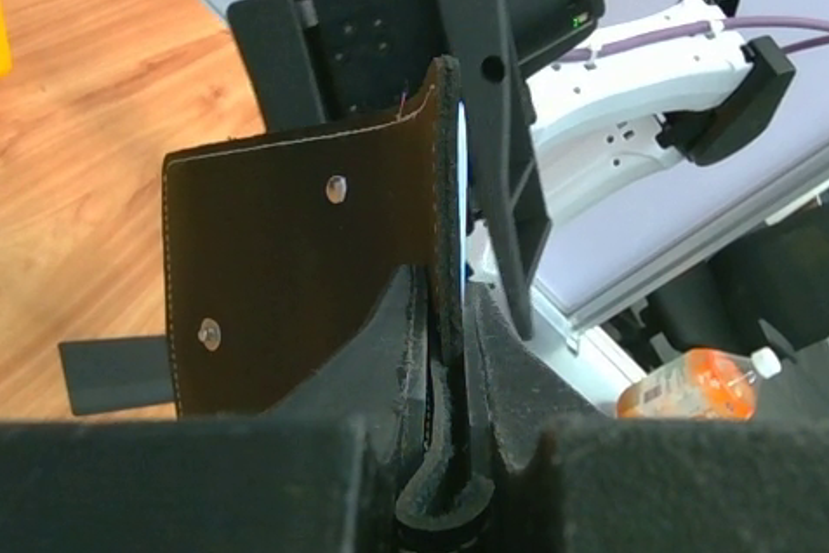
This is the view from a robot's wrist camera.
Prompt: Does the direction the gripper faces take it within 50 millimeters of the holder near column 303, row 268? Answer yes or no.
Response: Yes

